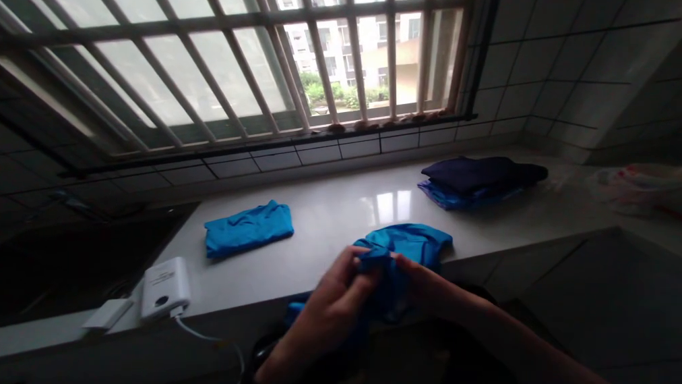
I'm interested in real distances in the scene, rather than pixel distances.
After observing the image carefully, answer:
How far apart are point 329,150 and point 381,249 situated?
0.61 meters

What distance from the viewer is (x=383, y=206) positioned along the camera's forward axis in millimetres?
1058

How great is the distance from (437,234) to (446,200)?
5.48 inches

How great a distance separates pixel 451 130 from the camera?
753mm

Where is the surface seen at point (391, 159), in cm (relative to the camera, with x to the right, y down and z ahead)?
(20.3, -17.0, 82.9)

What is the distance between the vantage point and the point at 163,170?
744mm

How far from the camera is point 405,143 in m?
0.77

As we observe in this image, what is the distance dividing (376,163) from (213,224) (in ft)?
1.93

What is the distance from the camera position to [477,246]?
459 millimetres

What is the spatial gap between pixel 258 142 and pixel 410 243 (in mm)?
613

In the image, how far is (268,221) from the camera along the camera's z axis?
22.94 inches

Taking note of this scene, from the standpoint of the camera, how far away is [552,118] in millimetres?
664

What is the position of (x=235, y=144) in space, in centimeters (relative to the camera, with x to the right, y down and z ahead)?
(-33.8, -20.6, 71.2)

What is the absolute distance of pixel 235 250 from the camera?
0.51 m

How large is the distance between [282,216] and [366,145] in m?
0.43

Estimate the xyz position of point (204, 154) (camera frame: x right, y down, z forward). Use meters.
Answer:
(-0.441, -0.161, 0.724)

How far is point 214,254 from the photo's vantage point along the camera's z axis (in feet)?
1.68

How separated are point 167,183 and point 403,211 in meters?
1.05
